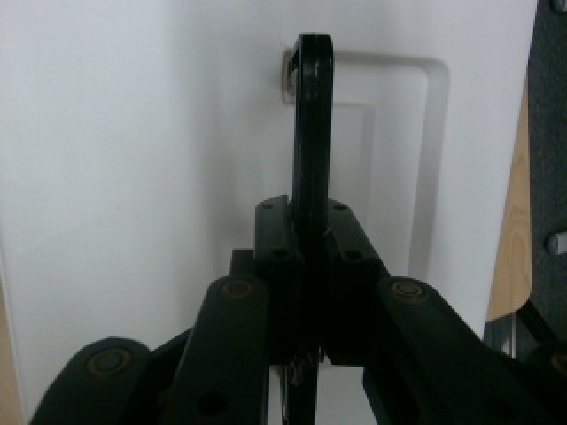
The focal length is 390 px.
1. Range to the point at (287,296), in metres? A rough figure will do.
0.08 m
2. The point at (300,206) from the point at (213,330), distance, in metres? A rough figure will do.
0.04 m
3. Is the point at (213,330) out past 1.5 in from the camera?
yes
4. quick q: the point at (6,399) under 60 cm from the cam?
yes
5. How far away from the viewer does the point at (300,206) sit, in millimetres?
91 mm
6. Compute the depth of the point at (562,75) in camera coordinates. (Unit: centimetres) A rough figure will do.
118 cm
